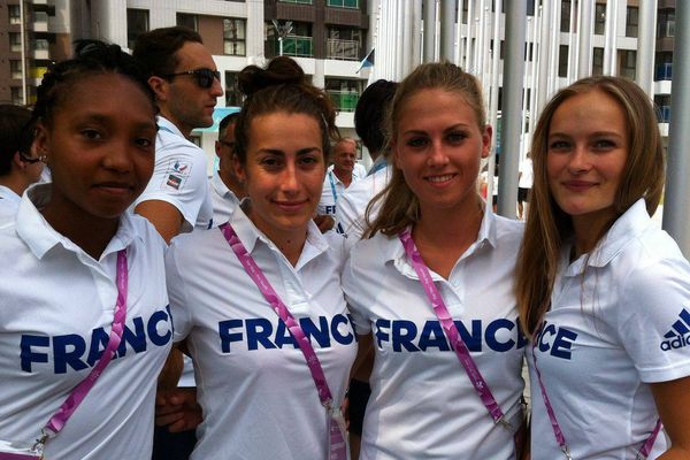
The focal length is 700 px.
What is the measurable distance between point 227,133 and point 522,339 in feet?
8.00

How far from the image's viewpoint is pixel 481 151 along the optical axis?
7.05 feet

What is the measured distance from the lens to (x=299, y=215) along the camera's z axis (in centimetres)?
205

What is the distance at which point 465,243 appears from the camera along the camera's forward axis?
2.14 meters

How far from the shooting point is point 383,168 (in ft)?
11.3

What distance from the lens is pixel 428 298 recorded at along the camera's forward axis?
203 cm

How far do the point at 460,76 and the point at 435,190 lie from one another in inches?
16.2

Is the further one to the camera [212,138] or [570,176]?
[212,138]

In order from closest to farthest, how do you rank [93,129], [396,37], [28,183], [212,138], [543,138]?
[93,129] < [543,138] < [28,183] < [396,37] < [212,138]

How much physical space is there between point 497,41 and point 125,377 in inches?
352

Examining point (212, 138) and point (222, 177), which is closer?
point (222, 177)

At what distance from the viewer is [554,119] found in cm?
196

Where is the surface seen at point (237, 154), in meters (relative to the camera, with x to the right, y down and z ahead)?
(-0.34, -0.24, 2.20)

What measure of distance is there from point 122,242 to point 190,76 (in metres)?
1.76

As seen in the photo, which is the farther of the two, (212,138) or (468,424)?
(212,138)

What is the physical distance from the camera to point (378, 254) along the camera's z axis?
2186 millimetres

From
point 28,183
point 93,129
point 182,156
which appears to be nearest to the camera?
point 93,129

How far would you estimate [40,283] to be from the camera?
5.34 feet

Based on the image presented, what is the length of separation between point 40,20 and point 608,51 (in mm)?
30763

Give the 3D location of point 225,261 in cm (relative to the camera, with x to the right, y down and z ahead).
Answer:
(-35, 9, 206)

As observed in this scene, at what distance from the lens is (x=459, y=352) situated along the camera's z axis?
6.39 feet

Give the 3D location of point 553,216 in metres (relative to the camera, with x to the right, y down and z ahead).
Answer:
(0.61, -0.04, 2.04)

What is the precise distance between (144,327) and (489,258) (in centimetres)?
102
